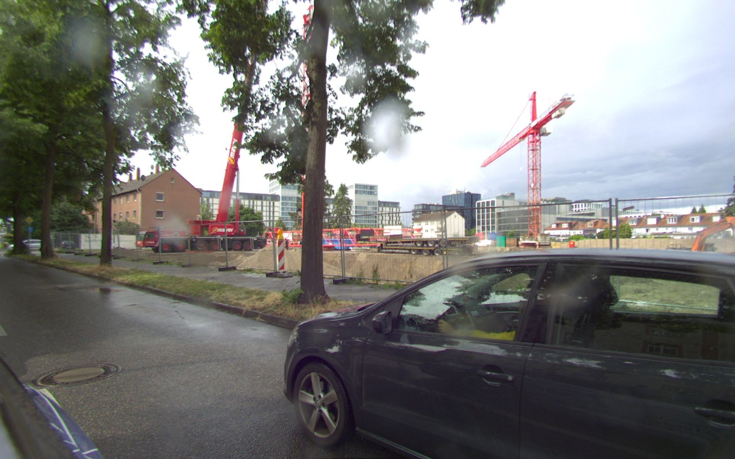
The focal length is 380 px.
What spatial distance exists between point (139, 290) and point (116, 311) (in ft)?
12.1

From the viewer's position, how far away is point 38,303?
8746mm

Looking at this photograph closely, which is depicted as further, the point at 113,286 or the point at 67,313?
the point at 113,286

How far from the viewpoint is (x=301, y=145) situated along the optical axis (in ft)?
29.5

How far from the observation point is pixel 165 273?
49.7 ft

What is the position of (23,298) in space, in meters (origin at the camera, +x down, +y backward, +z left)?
(1.71, -9.57, 8.49)

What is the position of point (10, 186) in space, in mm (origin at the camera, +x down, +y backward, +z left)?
(-3182, -29835, 27425)

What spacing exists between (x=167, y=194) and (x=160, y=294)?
5873 cm

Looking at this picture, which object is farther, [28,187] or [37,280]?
[28,187]

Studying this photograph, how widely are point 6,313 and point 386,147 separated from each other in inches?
331

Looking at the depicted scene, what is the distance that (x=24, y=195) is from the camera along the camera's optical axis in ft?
105

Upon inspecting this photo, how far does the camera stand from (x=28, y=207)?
33.2 meters

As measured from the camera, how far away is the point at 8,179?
110ft

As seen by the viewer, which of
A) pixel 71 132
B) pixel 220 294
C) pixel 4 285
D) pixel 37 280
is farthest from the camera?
pixel 71 132

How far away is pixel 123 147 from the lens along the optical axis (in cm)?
1876

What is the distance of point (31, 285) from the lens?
12376 millimetres

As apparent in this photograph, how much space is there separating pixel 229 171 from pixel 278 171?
147ft

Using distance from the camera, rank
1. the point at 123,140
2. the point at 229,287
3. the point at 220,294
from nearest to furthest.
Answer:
1. the point at 220,294
2. the point at 229,287
3. the point at 123,140

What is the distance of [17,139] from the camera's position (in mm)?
20266

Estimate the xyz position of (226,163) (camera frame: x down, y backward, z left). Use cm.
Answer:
(-839, -5137, 1820)

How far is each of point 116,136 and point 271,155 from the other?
45.6ft

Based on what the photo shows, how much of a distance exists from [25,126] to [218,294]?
20.3m

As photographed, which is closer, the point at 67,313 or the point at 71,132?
the point at 67,313
